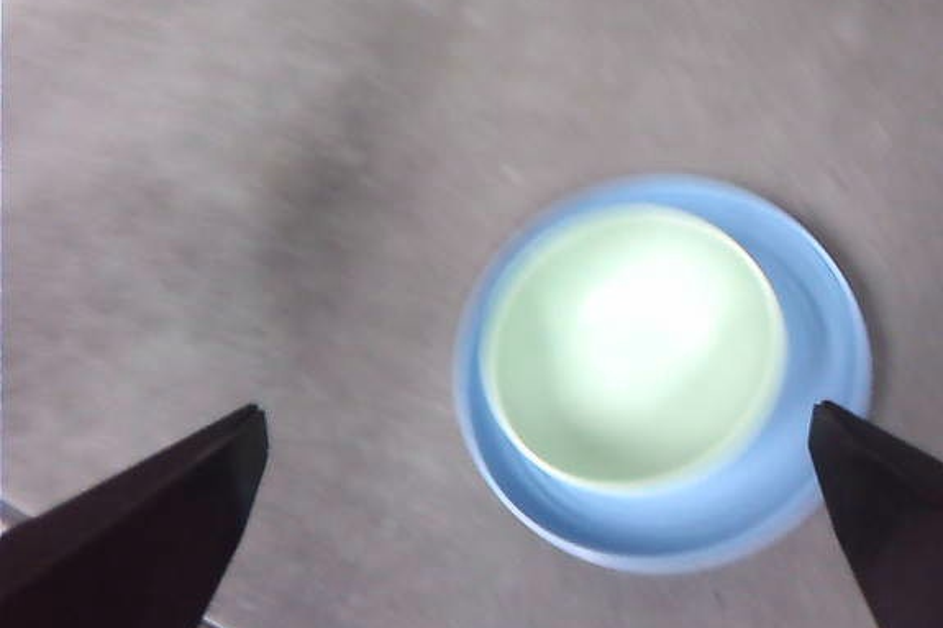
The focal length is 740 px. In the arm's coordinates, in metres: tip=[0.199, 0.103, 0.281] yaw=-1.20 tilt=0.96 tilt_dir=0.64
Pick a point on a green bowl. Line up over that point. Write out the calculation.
Green bowl: pixel (637, 346)
Spot straight below the gripper: (738, 596)
Offset right in the image ≈ -0.036 m
Offset up in the image ≈ 0.121 m
Image right, in the arm's axes = (cos(yaw), sin(yaw)) = (cos(-1.20), sin(-1.20)) = (0.362, -0.932)
Image up, in the arm's axes = (-sin(yaw), cos(yaw)) = (0.932, 0.362)
Move = offset right · image right + offset up · image up = -0.036 · (0.362, -0.932) + 0.121 · (0.932, 0.362) = (0.100, 0.077) m
Goal = tip + move = (0.199, 0.103) + (0.100, 0.077) = (0.299, 0.180) m
Length of the move = √(0.100² + 0.077²) = 0.126 m
Lined up already (within 0.02 m)? 0.126 ≥ 0.02, so no
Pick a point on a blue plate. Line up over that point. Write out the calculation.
Blue plate: pixel (812, 289)
Spot straight below the gripper: (738, 596)
Offset right in the image ≈ 0.057 m
Offset up in the image ≈ 0.136 m
Image right, in the arm's axes = (cos(yaw), sin(yaw)) = (cos(-1.20), sin(-1.20)) = (0.362, -0.932)
Image up, in the arm's axes = (-sin(yaw), cos(yaw)) = (0.932, 0.362)
Move = offset right · image right + offset up · image up = 0.057 · (0.362, -0.932) + 0.136 · (0.932, 0.362) = (0.147, -0.004) m
Goal = tip + move = (0.199, 0.103) + (0.147, -0.004) = (0.346, 0.099) m
Length of the move = √(0.147² + (-0.004)²) = 0.147 m
Lined up already (within 0.02 m)? 0.147 ≥ 0.02, so no
